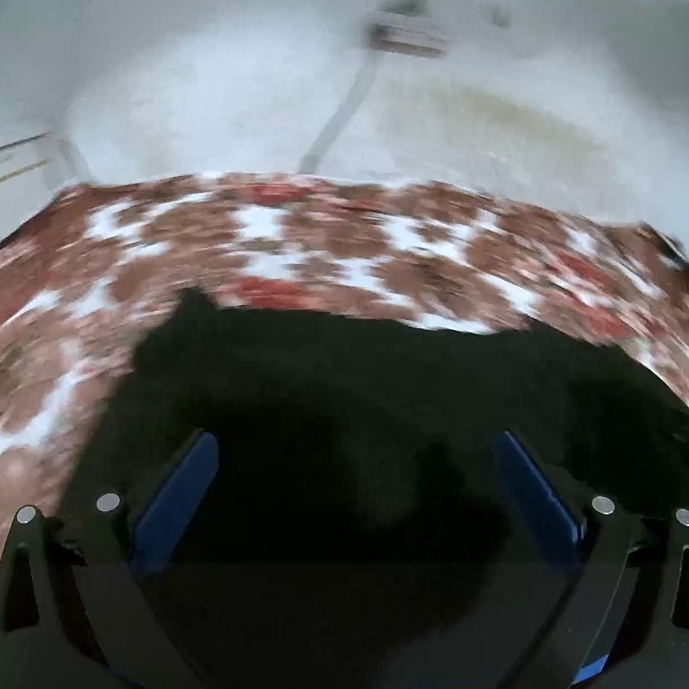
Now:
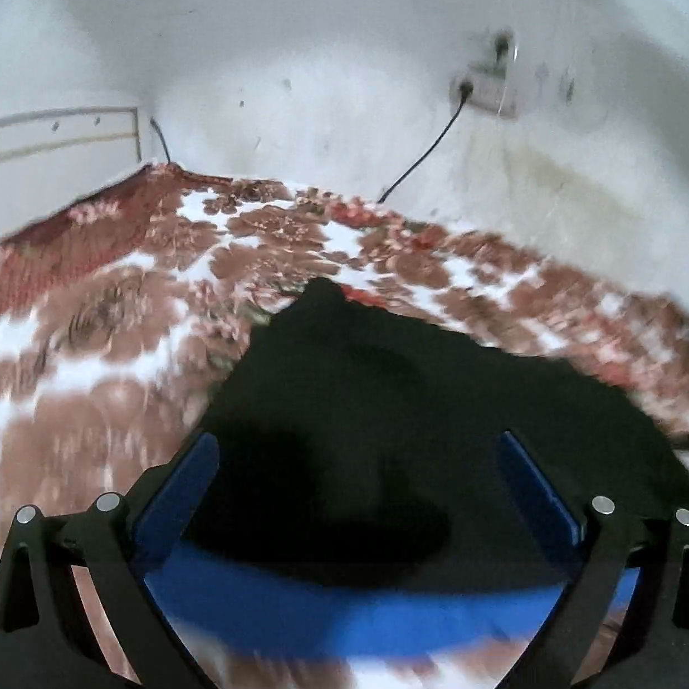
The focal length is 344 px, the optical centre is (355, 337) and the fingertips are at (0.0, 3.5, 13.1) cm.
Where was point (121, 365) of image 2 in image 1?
[17, 433]
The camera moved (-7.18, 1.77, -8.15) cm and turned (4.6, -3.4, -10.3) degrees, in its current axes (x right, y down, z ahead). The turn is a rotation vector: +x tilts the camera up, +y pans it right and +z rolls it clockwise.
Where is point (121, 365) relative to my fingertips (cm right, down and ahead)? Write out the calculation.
Same point in image 1: (17, 433)
Lens distortion: too large to triangulate
Depth: about 27.1 cm
Right of the camera: about -22.4 cm
Down from the camera: about 2.7 cm
From the fingertips = (right, down, depth) - fingertips = (-22.4, 2.7, 27.1) - (0.0, 3.5, 13.1) = (-22.4, -0.8, 14.0) cm
Between the fingers? no
